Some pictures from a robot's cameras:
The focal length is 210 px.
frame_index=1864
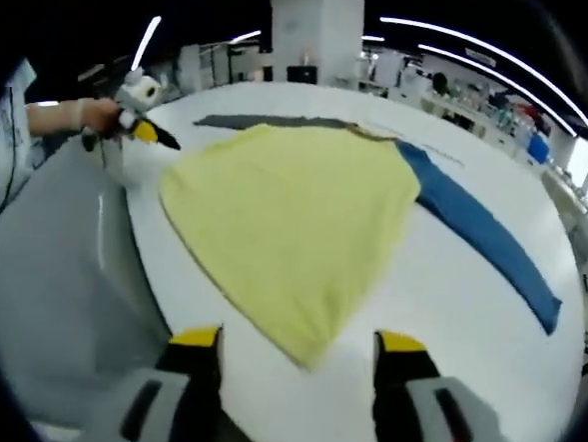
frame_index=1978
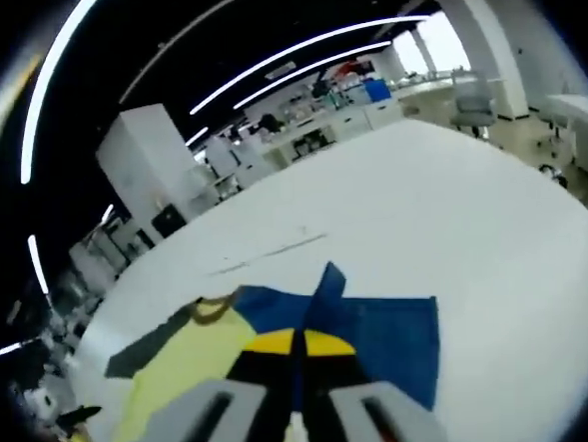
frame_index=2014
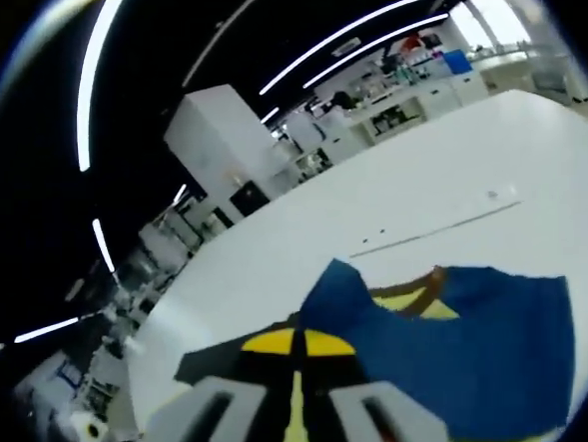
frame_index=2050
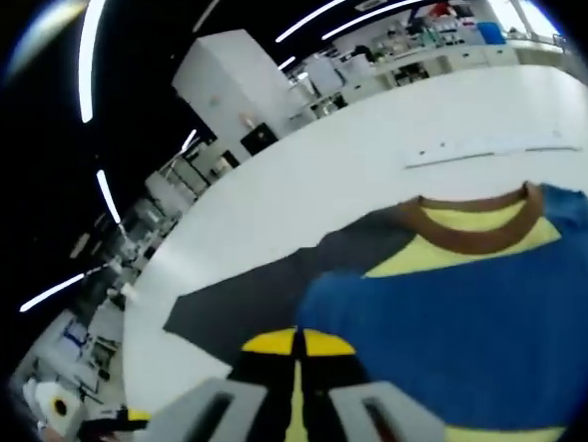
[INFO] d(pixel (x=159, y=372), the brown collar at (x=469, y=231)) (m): 0.468
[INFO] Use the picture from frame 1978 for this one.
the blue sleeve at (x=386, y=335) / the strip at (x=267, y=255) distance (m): 0.286
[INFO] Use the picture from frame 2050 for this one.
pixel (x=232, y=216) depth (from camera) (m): 0.555
